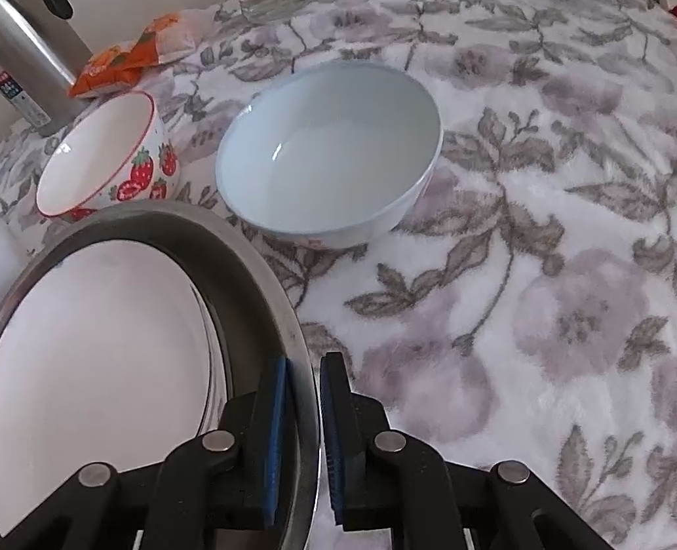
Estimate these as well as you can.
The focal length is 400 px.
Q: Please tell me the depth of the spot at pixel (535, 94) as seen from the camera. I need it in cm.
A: 22.8 centimetres
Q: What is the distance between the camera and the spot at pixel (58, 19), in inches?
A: 12.7 inches
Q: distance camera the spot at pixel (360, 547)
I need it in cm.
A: 14.6 centimetres
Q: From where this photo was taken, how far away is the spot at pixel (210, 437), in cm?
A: 7.6 centimetres
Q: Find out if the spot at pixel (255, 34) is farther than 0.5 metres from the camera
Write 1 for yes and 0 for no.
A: 0
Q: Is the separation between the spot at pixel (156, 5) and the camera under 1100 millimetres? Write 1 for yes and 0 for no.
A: 1
